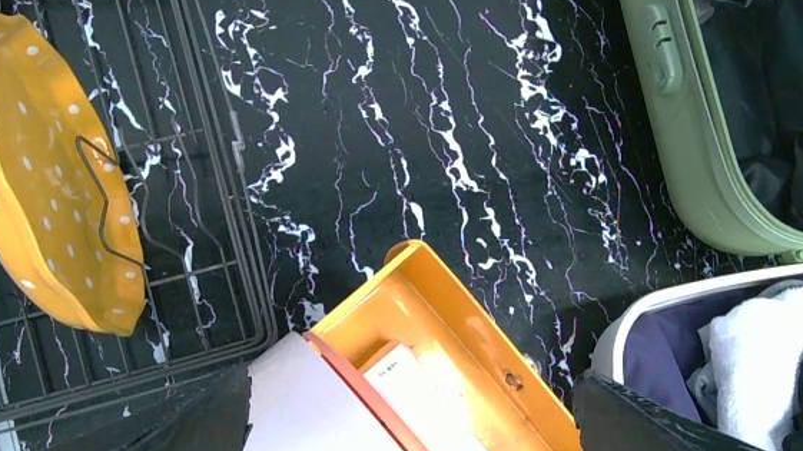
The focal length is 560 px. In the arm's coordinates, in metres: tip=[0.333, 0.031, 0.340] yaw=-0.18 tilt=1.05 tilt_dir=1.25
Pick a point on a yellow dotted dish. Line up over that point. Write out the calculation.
Yellow dotted dish: at (69, 262)
Spot straight below the gripper: (360, 389)
Error right in the picture ≈ -0.162 m
Error up in the picture ≈ 0.075 m
Picture right, in the arm's axes = (cos(yaw), sin(yaw)) = (cos(-0.18), sin(-0.18)) = (0.984, -0.179)
Picture up, in the arm's axes = (-sin(yaw), cos(yaw)) = (0.179, 0.984)
Move = error right · picture right + error up · picture up = -0.162 · (0.984, -0.179) + 0.075 · (0.179, 0.984) = (-0.146, 0.103) m
New position = tip + move = (0.333, 0.031) + (-0.146, 0.103) = (0.187, 0.134) m
Distance to move = √((-0.146)² + 0.103²) = 0.179 m
Already lined up (within 0.02 m)? 0.179 ≥ 0.02, so no
